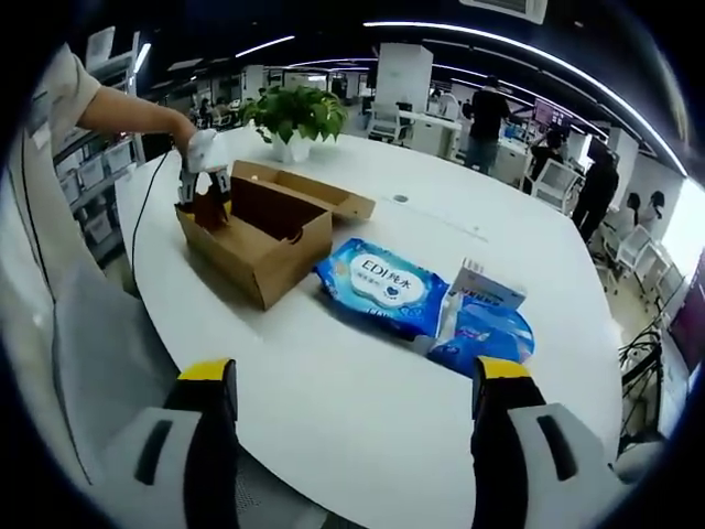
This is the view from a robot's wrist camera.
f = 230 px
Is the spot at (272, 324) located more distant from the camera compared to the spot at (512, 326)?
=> Yes.
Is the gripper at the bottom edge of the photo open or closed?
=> The gripper is open, with its two jaws spread apart.
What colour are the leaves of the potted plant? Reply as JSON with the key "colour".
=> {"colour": "green"}
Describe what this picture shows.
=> A wide-angle view from a gripper shows an office table with a cardboard container, blue packages and a potted plant, while someone's arm reaches in from the left and people stand or sit in the background.
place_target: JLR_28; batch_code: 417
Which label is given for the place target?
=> The place target is JLR_28.
